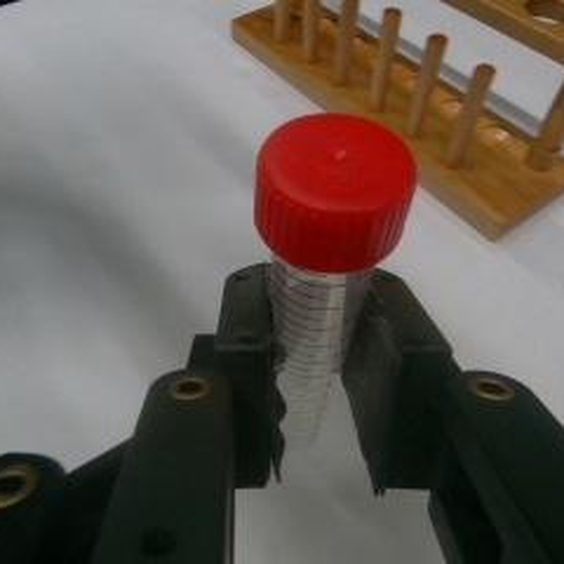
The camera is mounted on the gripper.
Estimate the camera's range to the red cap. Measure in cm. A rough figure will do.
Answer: 5
